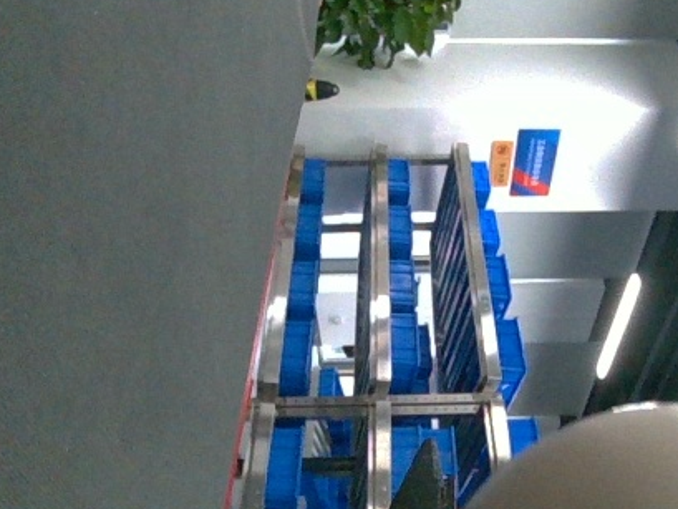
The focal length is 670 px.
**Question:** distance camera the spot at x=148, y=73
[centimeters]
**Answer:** 48.5

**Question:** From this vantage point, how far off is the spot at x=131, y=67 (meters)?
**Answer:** 0.454

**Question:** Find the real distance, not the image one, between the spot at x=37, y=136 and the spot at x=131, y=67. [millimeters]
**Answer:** 137

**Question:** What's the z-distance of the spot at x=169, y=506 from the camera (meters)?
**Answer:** 0.477

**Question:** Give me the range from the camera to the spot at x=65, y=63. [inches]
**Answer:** 14.5

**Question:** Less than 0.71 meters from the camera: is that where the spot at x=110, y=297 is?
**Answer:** yes

